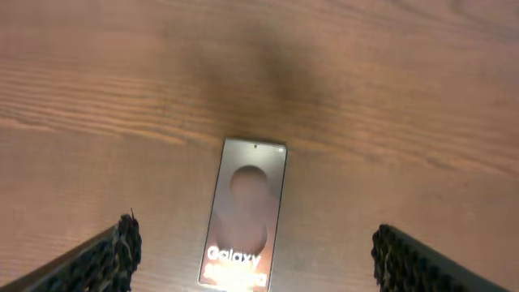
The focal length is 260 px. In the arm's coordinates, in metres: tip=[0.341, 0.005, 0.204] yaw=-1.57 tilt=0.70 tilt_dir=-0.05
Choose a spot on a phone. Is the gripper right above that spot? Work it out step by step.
Phone: pixel (249, 202)
Spot straight below the gripper: (251, 221)
Offset right in the picture ≈ -0.002 m
Offset up in the picture ≈ 0.021 m
Picture right, in the arm's axes = (cos(yaw), sin(yaw)) = (cos(-1.57), sin(-1.57)) = (0.001, -1.000)
Picture up, in the arm's axes = (-sin(yaw), cos(yaw)) = (1.000, 0.001)
Move = offset right × picture right + offset up × picture up = -0.002 × (0.001, -1.000) + 0.021 × (1.000, 0.001) = (0.021, 0.002) m
Goal = tip + move = (0.341, 0.005) + (0.021, 0.002) = (0.362, 0.007) m
Distance to move = √(0.021² + 0.002²) = 0.021 m
Lined up (within 0.02 m)? 0.021 ≥ 0.02, so no
